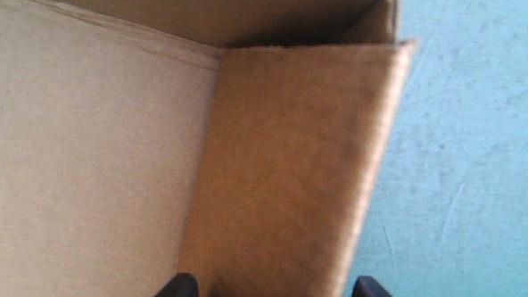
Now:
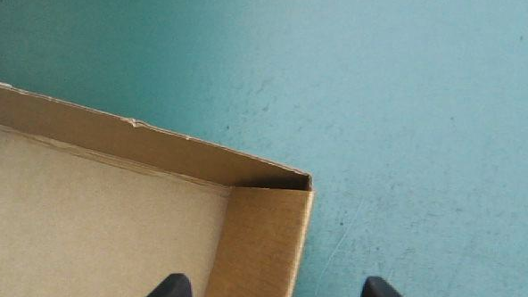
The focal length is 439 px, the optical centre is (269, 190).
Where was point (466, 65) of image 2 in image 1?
out of view
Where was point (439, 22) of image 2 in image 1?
out of view
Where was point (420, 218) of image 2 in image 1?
[526, 87]
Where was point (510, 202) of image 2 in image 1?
out of view
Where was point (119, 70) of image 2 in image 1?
out of view
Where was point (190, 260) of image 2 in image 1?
[93, 179]
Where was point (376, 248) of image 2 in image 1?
[441, 145]
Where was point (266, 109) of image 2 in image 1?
out of view
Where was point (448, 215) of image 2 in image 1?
out of view
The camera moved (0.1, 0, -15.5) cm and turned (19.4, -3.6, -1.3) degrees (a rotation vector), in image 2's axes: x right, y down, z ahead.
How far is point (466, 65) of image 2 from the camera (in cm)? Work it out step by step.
Same point in image 1: out of view, so can't triangulate
Depth ≈ 34.3 cm
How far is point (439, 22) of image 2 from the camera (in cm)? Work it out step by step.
Same point in image 1: out of view, so can't triangulate
Depth ≈ 34.8 cm
